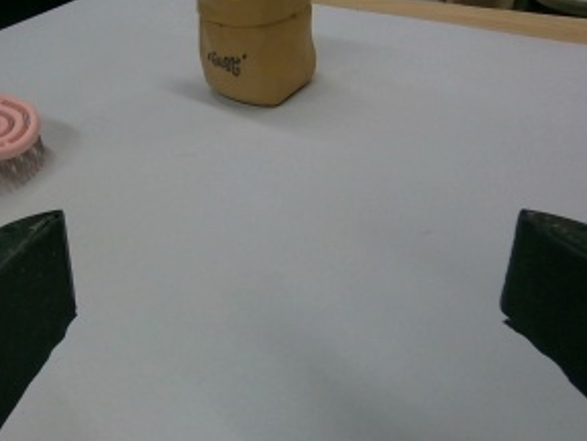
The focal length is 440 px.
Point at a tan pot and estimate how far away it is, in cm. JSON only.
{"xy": [257, 50], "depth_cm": 28.4}
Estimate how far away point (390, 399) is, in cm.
15.2
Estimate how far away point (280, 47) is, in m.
0.286
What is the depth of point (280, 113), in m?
0.304
